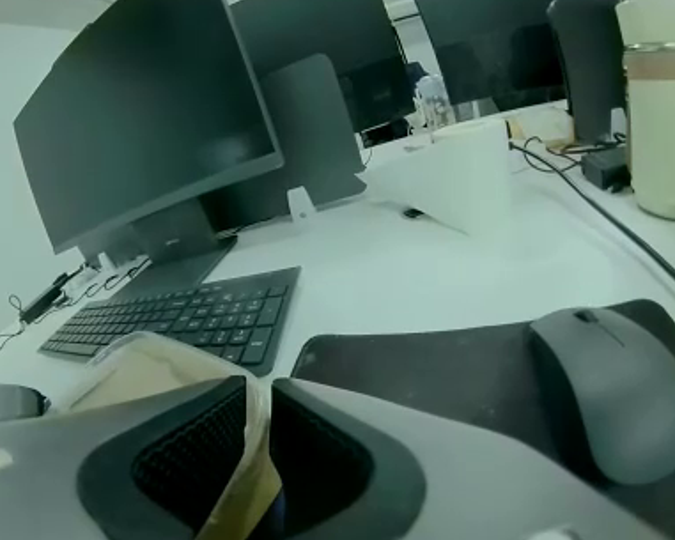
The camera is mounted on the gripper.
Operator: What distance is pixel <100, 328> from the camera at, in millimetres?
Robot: 257 mm.
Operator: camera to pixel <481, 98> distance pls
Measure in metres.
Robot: 0.522 m.
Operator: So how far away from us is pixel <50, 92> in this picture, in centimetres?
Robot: 21.8 cm.
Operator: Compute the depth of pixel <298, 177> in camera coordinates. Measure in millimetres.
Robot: 429 mm.
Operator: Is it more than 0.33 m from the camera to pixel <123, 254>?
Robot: Yep.
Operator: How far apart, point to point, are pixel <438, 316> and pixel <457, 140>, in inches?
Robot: 6.7 in.
